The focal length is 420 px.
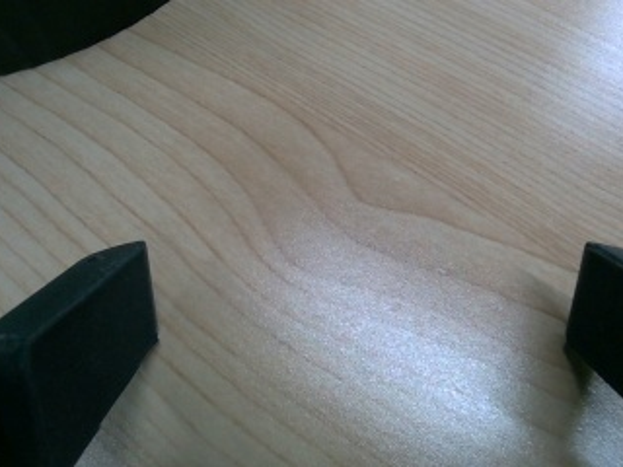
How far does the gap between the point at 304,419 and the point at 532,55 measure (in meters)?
0.13

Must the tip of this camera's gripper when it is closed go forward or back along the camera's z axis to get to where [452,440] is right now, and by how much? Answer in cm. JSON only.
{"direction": "back", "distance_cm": 2.5}

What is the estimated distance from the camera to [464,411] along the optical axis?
9.0 centimetres

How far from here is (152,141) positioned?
0.403ft

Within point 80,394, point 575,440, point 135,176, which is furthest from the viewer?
point 135,176

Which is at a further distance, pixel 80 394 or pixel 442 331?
pixel 442 331

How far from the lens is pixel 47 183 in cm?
11.8

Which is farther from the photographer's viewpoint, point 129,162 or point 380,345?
point 129,162

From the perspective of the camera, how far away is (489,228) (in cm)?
10.8

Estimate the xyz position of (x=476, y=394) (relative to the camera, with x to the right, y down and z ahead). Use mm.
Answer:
(36, 35, 91)

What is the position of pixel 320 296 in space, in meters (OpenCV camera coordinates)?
(0.002, 0.015, 0.102)

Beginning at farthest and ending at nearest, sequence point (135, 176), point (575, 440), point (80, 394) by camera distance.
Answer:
point (135, 176), point (575, 440), point (80, 394)

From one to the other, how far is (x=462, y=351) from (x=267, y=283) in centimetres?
4.8

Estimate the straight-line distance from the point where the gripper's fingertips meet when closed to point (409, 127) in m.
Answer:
0.04

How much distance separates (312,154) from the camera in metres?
0.12

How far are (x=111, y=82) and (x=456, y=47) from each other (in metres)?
0.11

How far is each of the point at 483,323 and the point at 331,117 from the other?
7.0 centimetres

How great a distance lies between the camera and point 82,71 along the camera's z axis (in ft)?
0.45

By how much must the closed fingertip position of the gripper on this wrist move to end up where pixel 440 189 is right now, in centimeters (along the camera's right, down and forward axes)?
(2.3, -1.8, 0.1)

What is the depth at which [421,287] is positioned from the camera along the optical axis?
0.10m

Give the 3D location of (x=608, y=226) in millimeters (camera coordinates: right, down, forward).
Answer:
(77, -2, 107)

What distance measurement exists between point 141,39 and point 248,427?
12.5 centimetres

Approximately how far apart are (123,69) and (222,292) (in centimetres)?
8.4

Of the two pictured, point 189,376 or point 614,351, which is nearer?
point 614,351

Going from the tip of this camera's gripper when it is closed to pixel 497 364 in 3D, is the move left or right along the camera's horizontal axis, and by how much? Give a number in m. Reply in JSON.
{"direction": "right", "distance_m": 0.030}

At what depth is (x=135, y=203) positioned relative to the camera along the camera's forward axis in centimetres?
11.4

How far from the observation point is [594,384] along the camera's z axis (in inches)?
3.60
